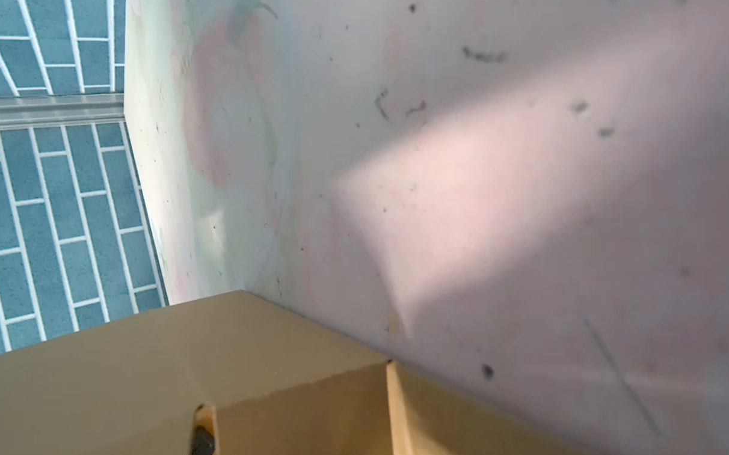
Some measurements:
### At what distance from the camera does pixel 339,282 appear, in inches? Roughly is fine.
about 5 inches

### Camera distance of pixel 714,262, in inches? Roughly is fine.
about 2 inches

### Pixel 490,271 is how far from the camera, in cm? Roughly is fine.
about 8 centimeters

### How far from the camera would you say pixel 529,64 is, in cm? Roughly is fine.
about 7 centimeters

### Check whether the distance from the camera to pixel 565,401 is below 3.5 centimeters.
no

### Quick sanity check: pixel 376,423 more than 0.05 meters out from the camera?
yes

